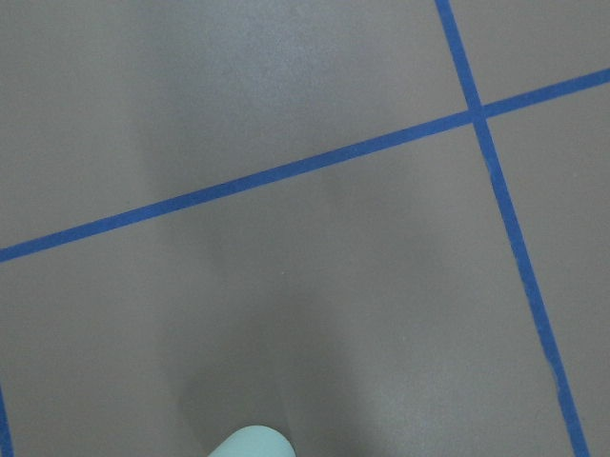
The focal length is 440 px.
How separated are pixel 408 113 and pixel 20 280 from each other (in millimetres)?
322

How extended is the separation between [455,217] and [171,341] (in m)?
0.229

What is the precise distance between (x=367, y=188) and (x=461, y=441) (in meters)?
0.193

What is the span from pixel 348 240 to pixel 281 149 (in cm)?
8.5

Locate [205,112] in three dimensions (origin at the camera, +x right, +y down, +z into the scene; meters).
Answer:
(-0.077, -0.088, 0.337)

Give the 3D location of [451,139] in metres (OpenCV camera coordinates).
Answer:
(0.108, -0.065, 0.326)

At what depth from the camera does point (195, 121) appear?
33.7cm

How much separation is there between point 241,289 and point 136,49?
0.671ft

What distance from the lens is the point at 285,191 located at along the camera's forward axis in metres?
0.330

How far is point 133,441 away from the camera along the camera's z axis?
1.063 ft

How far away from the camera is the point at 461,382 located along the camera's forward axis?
1.032ft

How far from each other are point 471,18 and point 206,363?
325mm

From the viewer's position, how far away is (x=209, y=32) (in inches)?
13.43

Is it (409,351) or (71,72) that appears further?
(71,72)

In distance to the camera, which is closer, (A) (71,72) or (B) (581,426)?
(B) (581,426)

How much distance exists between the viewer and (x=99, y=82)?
1.127ft

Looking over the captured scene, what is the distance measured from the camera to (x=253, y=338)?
1.064 feet

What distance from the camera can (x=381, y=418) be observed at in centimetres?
31.6

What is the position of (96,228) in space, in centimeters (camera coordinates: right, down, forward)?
(-15.9, 0.2, 33.6)

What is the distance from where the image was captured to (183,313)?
328 millimetres
